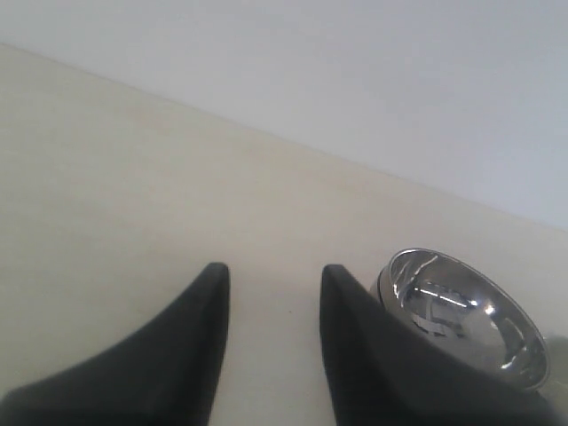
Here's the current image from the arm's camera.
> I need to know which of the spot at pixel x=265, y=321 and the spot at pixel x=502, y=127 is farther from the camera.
spot at pixel x=502, y=127
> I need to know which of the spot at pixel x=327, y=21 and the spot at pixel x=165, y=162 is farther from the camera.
spot at pixel x=327, y=21
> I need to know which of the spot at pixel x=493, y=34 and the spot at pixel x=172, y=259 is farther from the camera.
spot at pixel x=493, y=34
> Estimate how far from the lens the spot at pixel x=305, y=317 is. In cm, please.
38.7
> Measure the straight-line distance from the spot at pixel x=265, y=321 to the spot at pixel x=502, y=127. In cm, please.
53.9
